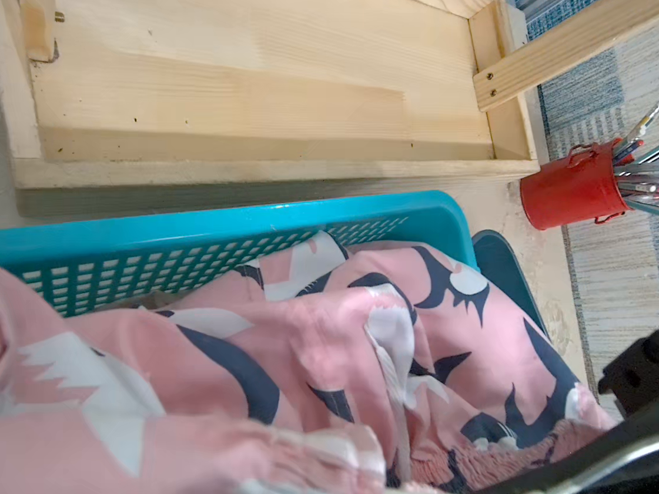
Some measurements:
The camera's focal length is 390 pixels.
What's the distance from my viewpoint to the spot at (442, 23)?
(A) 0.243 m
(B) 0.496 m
B
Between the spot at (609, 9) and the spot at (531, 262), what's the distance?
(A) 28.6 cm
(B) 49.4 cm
A
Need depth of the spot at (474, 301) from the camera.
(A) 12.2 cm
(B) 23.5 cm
B
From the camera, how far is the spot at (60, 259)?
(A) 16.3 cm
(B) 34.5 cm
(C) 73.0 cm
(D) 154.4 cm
A
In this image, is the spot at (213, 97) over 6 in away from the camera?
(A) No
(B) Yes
B
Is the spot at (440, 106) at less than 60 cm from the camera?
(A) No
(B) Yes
B
